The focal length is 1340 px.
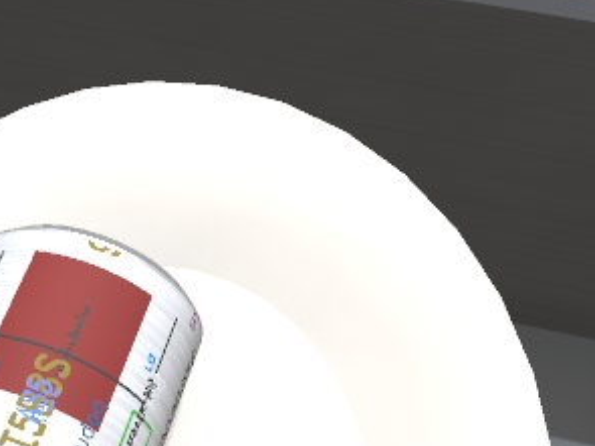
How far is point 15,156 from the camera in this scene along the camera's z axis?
1.333 ft

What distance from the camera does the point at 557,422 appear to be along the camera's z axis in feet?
1.62

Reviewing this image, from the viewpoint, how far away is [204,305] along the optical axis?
392 millimetres

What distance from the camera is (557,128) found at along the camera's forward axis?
424 millimetres

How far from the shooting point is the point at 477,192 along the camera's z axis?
46.2 centimetres

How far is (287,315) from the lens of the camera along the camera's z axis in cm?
38.3

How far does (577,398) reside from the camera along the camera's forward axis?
0.50m
